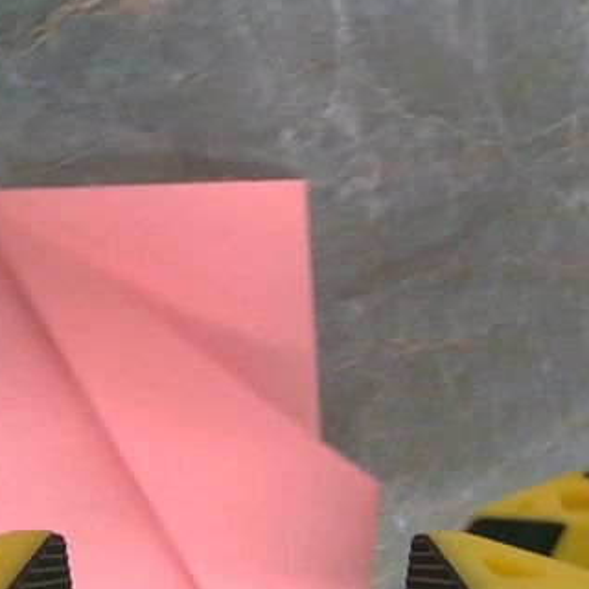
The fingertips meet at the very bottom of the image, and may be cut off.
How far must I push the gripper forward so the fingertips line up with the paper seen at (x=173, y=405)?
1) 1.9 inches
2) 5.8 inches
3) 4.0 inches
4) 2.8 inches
4)
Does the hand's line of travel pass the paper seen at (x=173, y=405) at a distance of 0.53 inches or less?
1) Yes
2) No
2)
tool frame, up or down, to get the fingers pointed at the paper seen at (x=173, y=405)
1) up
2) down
2)
